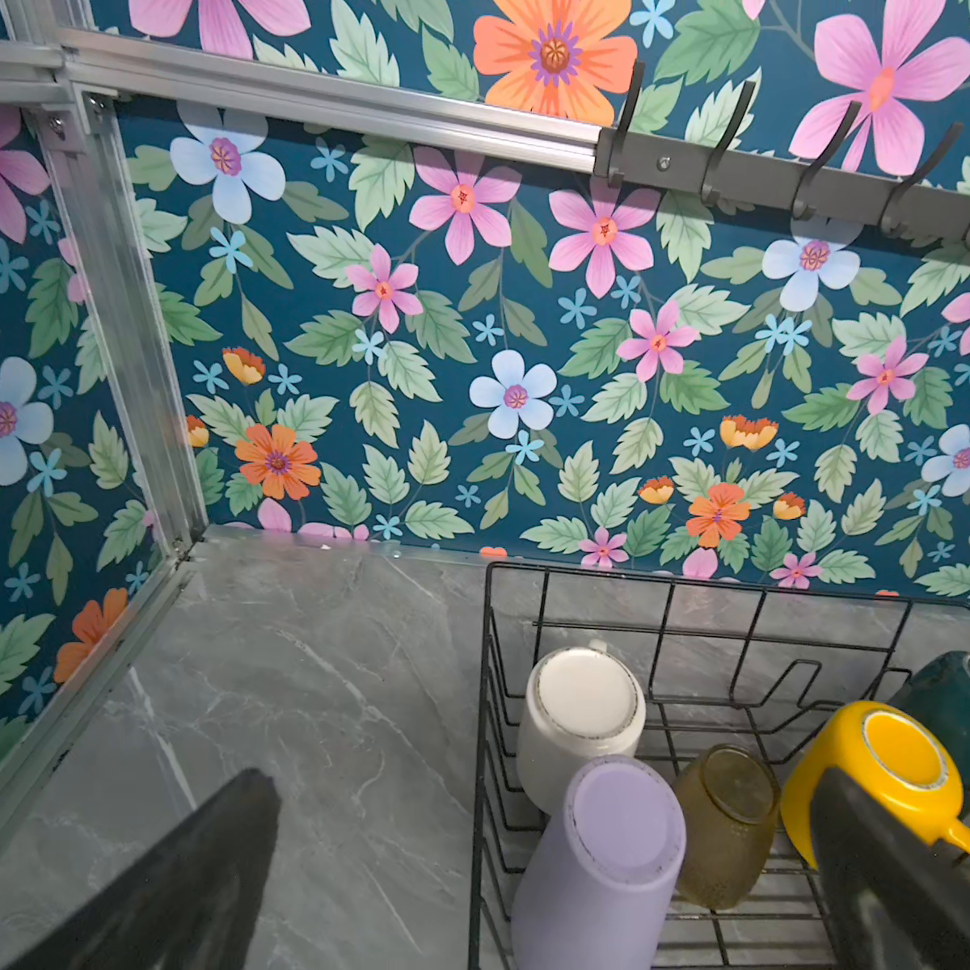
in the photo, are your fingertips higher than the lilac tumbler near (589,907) Yes
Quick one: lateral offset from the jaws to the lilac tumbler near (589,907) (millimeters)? Right by 18 mm
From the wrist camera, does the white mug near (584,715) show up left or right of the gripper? Right
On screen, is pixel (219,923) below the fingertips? Yes
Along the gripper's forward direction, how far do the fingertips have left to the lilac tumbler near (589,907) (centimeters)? 7.8 cm
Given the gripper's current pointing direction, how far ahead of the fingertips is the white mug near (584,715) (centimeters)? 19.1 cm
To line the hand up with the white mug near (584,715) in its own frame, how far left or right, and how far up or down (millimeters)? Right by 22 mm, down by 196 mm
